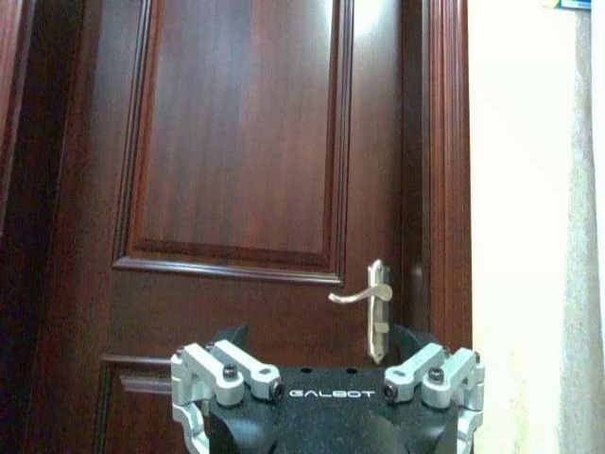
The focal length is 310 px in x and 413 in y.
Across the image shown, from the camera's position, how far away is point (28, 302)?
530 millimetres

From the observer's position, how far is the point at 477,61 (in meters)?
0.57

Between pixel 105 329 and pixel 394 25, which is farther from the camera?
pixel 394 25

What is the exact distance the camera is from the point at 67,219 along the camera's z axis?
580mm

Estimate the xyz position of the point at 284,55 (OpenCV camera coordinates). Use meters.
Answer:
(-0.052, -0.277, 0.652)

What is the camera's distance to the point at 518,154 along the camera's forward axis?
551mm

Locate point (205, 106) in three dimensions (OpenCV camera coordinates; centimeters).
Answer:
(-21.0, -18.8, 62.7)

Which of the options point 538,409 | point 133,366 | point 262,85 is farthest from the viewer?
point 262,85

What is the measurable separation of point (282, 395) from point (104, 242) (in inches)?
23.22

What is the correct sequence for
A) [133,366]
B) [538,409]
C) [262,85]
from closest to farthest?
[538,409] < [133,366] < [262,85]

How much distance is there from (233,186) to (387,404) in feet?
1.75

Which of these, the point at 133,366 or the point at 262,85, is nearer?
the point at 133,366

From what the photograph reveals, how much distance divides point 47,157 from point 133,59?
21.3cm

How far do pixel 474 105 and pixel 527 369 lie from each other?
0.35 m

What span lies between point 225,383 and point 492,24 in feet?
2.23

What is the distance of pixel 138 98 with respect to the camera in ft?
2.03

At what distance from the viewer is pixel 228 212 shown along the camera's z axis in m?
0.60

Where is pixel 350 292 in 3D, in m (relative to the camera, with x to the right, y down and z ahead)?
(0.082, 0.092, 0.602)

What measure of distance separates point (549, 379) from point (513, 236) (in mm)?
183

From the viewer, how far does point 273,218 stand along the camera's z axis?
609 mm

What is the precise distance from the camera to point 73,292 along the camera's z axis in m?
0.57

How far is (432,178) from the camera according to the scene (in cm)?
53.2

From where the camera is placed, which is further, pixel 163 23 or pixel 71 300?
pixel 163 23
